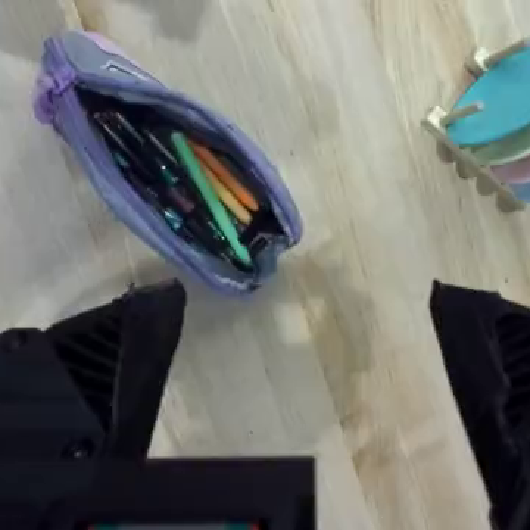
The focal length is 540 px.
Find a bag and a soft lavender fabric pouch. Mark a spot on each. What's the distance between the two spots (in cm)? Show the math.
Bag: pixel (164, 153), depth: about 39.3 cm
Soft lavender fabric pouch: pixel (86, 64), depth: about 33.9 cm
Offset in the image plane: about 5.8 cm
Depth offset = 39.3 - 33.9 = 5.4 cm
Total distance = sqrt(offset in the image plane^2 + depth offset^2) = sqrt(5.8^2 + 5.4^2) = 7.9 cm
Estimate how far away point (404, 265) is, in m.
0.477
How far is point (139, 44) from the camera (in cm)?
41.6
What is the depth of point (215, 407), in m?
0.441
